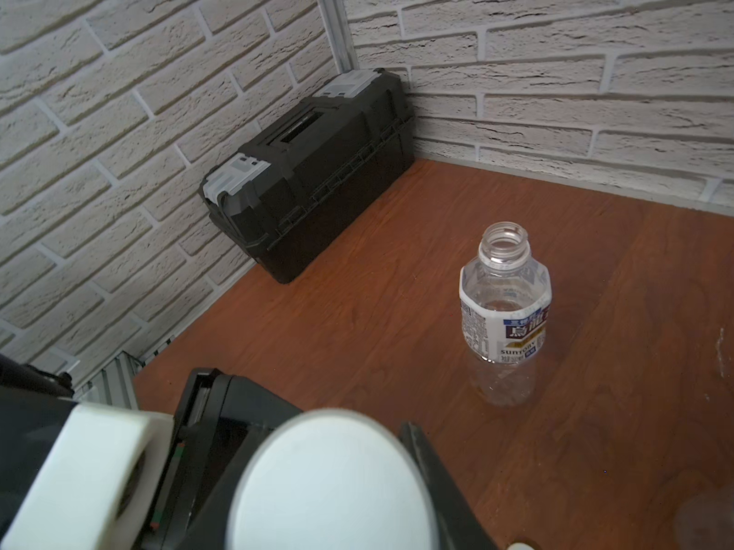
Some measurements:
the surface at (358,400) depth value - 39.6 centimeters
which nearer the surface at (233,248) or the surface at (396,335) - the surface at (396,335)
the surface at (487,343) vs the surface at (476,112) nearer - the surface at (487,343)
